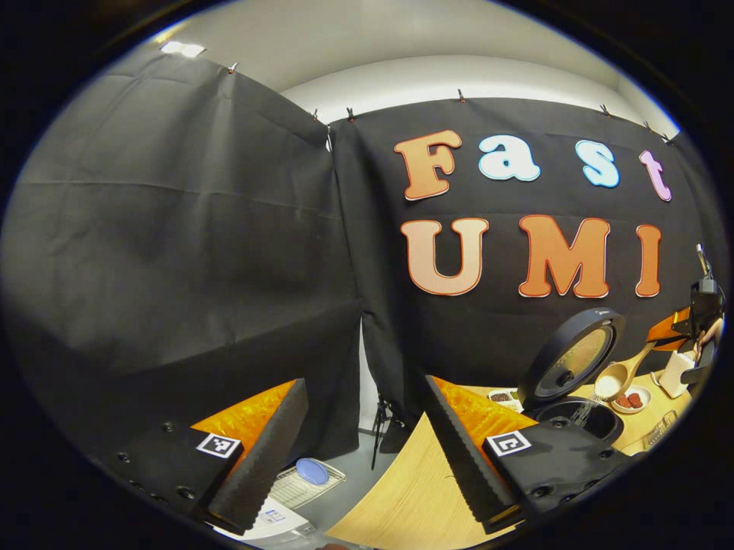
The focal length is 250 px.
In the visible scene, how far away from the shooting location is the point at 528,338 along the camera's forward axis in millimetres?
716

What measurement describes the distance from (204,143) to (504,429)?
0.705 meters

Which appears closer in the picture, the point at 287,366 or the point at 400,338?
the point at 287,366

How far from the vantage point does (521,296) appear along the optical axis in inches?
28.80

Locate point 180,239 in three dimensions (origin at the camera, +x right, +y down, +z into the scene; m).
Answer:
(-0.362, -0.080, 0.371)

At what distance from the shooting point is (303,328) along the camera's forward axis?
66.7cm

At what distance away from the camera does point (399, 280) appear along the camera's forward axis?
100.0 centimetres

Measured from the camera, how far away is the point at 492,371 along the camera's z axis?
2.584 ft

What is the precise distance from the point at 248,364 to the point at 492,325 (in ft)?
2.599

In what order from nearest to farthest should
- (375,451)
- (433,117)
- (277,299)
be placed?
(277,299)
(433,117)
(375,451)

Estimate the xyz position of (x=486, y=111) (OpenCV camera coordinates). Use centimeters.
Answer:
(51.3, -79.0, 71.7)

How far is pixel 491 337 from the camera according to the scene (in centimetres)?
79.2

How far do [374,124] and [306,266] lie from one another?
2.795 feet

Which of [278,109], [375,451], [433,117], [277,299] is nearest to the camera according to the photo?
[277,299]

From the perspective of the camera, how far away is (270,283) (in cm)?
58.3

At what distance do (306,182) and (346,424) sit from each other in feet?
4.276

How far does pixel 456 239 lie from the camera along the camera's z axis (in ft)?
2.765

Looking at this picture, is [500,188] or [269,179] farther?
[500,188]

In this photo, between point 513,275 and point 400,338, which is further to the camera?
point 400,338

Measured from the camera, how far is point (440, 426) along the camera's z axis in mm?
102

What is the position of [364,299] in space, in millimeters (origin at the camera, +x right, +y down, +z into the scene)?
(-11, 118, 1013)

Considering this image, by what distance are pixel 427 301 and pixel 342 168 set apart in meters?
0.759

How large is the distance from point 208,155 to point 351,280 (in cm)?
72.2
